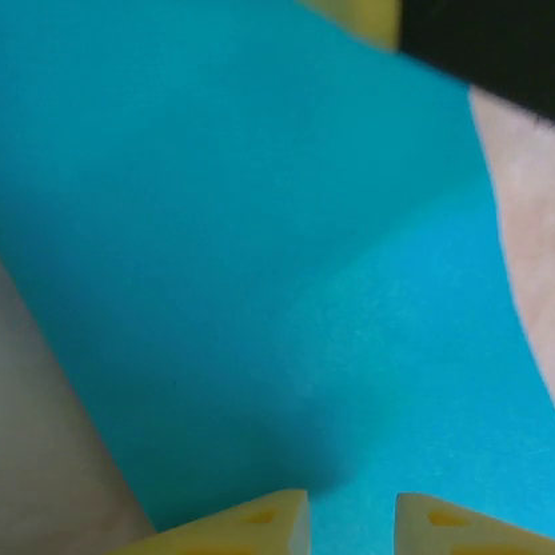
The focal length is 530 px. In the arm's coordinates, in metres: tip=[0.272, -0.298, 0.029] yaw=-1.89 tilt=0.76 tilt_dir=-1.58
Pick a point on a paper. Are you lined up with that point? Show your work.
Paper: pixel (266, 267)
Spot straight below the gripper: (305, 484)
Error right in the picture ≈ -0.007 m
Error up in the picture ≈ 0.044 m
Picture right, in the arm's axes = (cos(yaw), sin(yaw)) = (cos(-1.89), sin(-1.89)) = (-0.314, -0.949)
Picture up, in the arm's axes = (-sin(yaw), cos(yaw)) = (0.949, -0.314)
Move = error right · picture right + error up · picture up = -0.007 · (-0.314, -0.949) + 0.044 · (0.949, -0.314) = (0.044, -0.007) m
Target = tip + move = (0.272, -0.298) + (0.044, -0.007) = (0.316, -0.305) m
Length of the move = √(0.044² + (-0.007)²) = 0.045 m
Lined up (within 0.02 m)? 0.045 ≥ 0.02, so no
